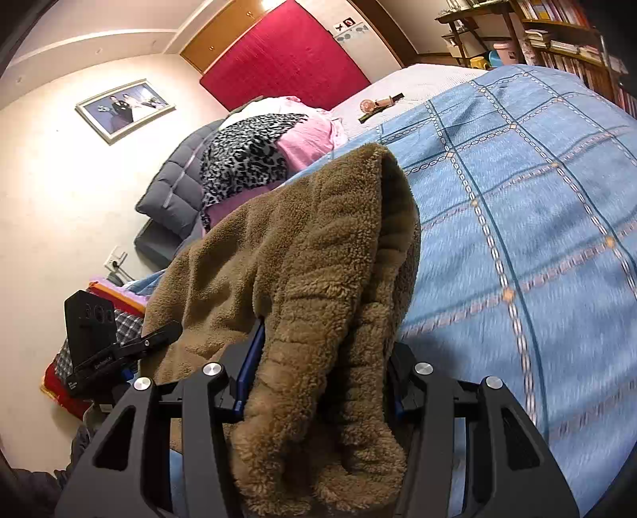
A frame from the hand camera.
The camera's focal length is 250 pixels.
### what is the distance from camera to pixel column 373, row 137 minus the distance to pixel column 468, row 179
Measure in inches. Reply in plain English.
Roughly 8.1 inches farther from the camera.

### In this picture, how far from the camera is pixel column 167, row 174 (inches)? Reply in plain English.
It's roughly 56.3 inches from the lens.

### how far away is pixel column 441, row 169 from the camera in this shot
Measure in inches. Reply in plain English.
That's 12.3 inches.

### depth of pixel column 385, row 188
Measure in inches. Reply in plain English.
4.1 inches or so.

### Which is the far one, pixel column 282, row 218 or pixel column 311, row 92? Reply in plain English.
Pixel column 311, row 92 is deeper.

